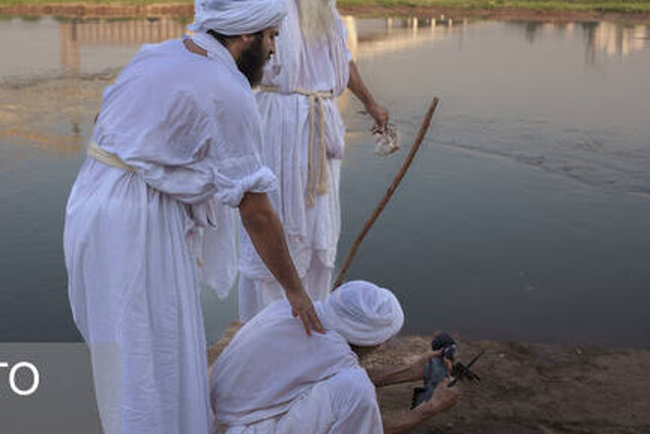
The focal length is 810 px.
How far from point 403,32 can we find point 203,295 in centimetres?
2419

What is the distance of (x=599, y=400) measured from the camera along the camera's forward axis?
319 centimetres

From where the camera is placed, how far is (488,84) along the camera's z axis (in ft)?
43.1

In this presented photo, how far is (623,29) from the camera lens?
29609 millimetres

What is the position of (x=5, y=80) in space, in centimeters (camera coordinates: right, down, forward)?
(-535, -229, 1322)

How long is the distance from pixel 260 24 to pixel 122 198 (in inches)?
24.2

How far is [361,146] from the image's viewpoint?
8156 mm

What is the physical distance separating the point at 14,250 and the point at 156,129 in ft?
10.3

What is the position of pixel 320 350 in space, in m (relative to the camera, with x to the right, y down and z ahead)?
(-0.01, 0.37, 2.27)

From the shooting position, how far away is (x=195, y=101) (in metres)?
2.04

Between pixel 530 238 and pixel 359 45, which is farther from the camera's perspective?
pixel 359 45

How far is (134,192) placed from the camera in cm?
211

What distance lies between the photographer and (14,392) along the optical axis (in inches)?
129

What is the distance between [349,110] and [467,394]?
7.73 m

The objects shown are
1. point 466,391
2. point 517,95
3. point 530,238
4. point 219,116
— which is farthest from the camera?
point 517,95

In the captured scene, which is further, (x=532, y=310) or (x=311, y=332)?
(x=532, y=310)

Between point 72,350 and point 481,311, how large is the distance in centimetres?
200

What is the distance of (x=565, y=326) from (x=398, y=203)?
7.48ft

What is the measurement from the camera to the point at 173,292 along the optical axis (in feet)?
7.02

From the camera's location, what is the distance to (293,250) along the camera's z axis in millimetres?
3481

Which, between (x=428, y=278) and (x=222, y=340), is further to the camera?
(x=428, y=278)

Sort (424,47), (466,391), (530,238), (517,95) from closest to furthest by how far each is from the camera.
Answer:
(466,391) → (530,238) → (517,95) → (424,47)

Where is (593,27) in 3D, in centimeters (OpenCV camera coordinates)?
(1027, -725, 3074)
